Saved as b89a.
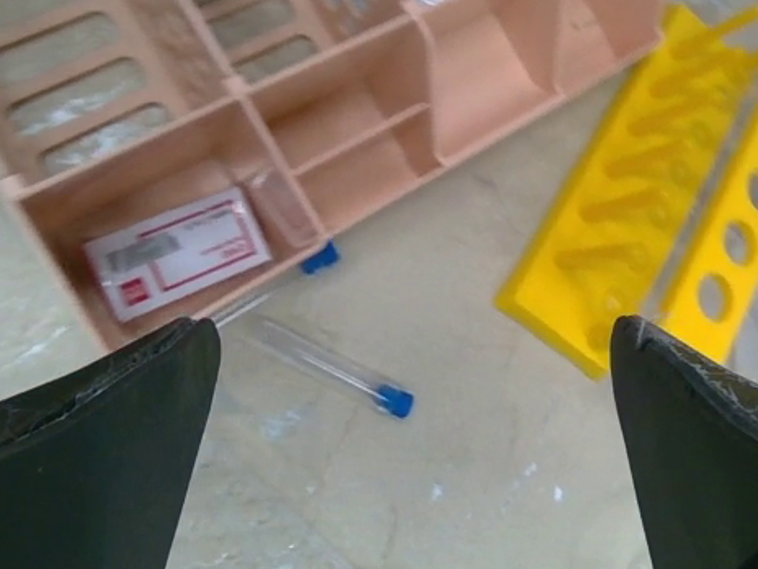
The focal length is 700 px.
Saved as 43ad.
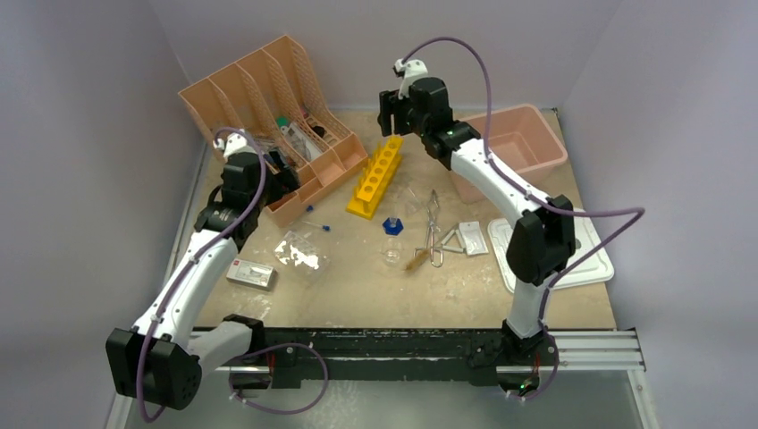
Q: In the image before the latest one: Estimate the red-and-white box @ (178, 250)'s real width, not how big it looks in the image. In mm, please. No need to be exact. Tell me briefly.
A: The true width of the red-and-white box @ (178, 250) is 36 millimetres.
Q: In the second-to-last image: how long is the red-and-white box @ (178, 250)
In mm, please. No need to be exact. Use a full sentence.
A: The real-world length of the red-and-white box @ (178, 250) comes to approximately 69 millimetres.
